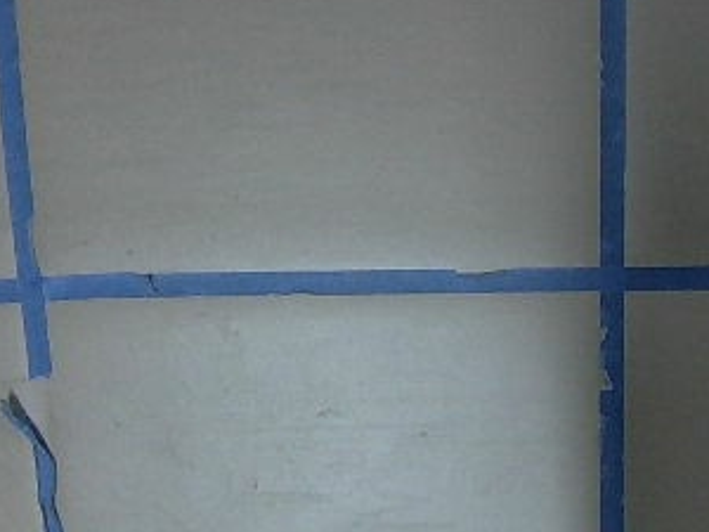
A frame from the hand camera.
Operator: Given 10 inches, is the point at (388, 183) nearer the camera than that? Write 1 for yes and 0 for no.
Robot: 0
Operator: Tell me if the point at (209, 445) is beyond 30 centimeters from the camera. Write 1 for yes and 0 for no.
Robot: 1
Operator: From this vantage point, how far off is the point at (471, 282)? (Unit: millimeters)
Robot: The depth is 449 millimeters.
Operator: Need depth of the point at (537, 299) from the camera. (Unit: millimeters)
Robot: 445 millimeters, roughly.
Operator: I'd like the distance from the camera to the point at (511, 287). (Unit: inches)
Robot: The point at (511, 287) sits about 18 inches away.
